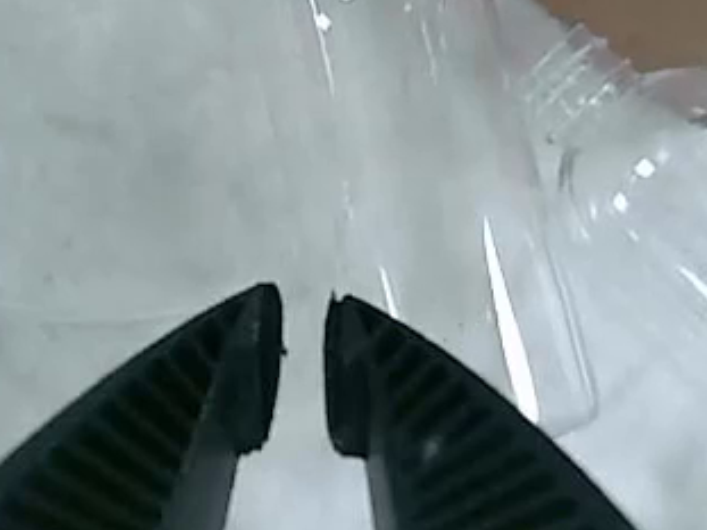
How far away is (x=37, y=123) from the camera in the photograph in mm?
194

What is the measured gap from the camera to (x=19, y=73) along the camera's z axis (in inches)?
7.68

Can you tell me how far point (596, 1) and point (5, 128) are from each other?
0.119 m

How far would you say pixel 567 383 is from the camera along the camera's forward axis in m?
0.203

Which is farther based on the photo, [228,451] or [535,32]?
[535,32]

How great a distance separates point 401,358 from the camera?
12.3 centimetres

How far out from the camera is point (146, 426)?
0.361 feet

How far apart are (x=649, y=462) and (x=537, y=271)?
46 millimetres

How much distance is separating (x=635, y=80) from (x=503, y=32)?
30 mm

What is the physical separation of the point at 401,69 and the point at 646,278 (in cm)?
6.8

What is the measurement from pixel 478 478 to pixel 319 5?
0.129m

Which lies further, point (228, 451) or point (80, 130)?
point (80, 130)

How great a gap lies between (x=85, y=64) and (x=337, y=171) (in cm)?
5.3

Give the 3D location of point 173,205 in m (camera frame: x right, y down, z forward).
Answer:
(-0.035, -0.011, 0.196)

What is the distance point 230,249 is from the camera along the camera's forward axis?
0.197 meters

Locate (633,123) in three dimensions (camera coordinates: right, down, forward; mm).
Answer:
(59, -30, 214)

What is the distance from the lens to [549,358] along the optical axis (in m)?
0.203

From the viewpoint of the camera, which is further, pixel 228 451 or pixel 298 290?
pixel 298 290

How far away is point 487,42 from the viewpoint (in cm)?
21.0

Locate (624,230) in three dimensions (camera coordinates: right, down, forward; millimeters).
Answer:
(56, -7, 214)

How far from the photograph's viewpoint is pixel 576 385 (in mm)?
205
